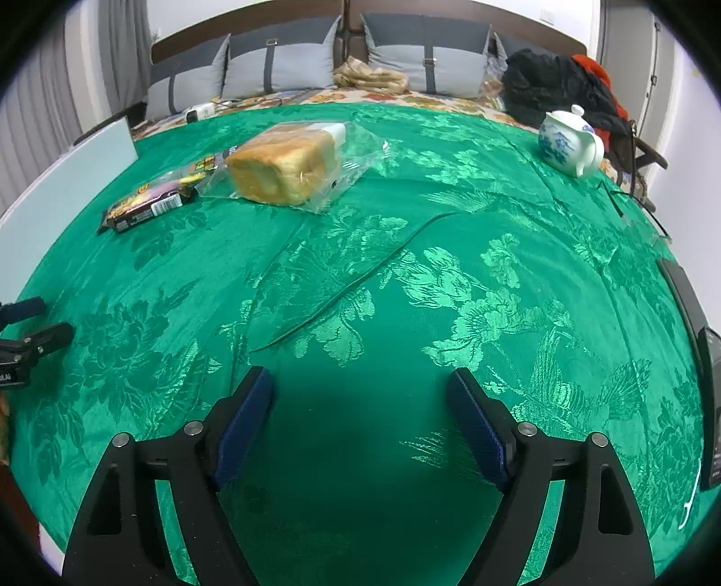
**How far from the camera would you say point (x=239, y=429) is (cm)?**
Roughly 8 cm from the viewpoint.

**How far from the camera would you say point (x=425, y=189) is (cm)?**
Roughly 22 cm from the viewpoint.

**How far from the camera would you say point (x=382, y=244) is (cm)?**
Roughly 18 cm from the viewpoint.

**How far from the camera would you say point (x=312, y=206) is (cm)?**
Roughly 19 cm from the viewpoint.

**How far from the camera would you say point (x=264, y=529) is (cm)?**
Roughly 8 cm from the viewpoint.

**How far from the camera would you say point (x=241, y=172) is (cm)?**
Roughly 19 cm from the viewpoint.

